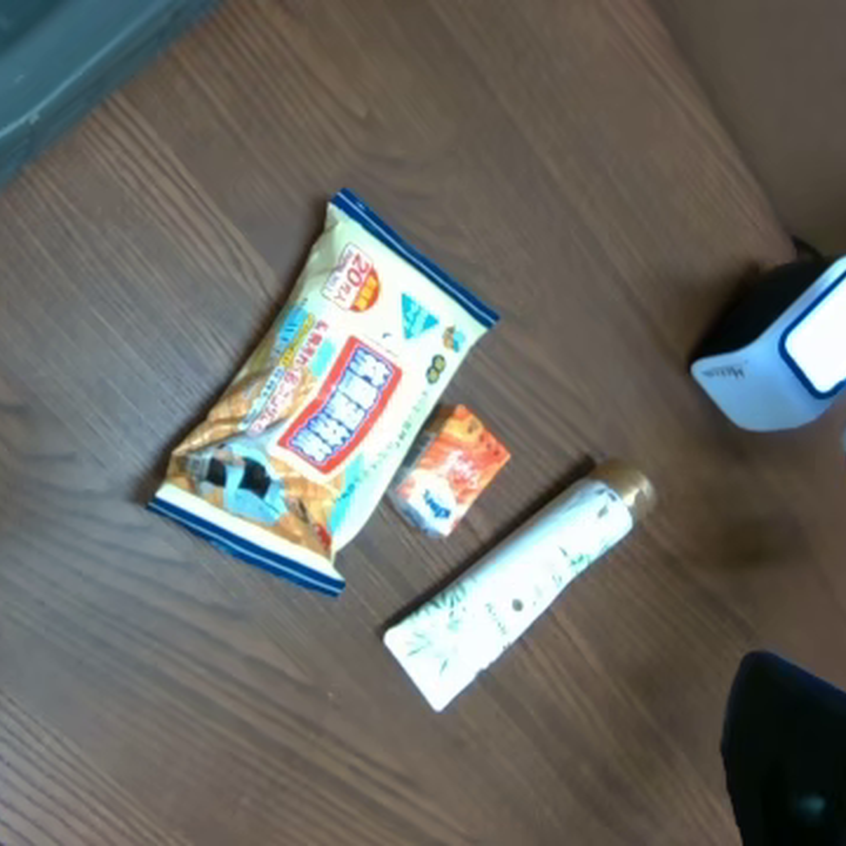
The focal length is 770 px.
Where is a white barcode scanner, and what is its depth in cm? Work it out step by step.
Position in the image: (811, 325)
Edges: (749, 286), (845, 386)
Size in the image = sqrt((845 - 749)^2 + (386 - 286)^2) = 139 px
Actual size ≈ 10.3 cm
Depth = focal length * actual size / size in the image = 770 * 10.3 / 139 = 57.1 cm
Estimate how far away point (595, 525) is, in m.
0.53
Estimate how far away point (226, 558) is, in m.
0.47
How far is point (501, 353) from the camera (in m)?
0.54
